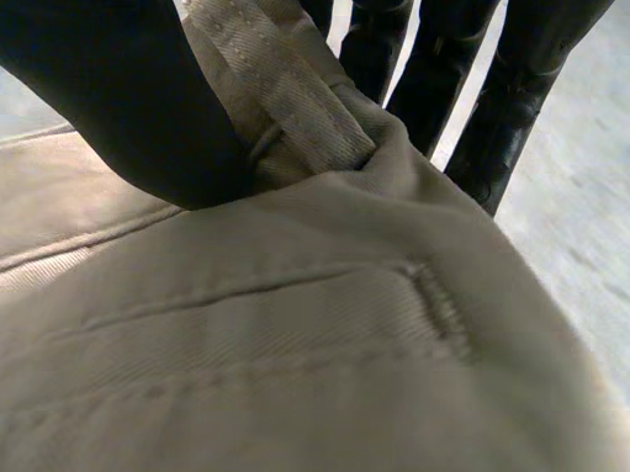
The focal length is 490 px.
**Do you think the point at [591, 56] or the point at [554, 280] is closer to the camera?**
point at [554, 280]

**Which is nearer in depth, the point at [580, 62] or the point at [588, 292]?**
point at [588, 292]

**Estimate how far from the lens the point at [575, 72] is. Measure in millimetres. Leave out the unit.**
884

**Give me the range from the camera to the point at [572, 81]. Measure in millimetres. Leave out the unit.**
871

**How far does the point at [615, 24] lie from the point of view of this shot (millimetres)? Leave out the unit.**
931

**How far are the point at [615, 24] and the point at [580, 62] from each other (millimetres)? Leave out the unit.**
129

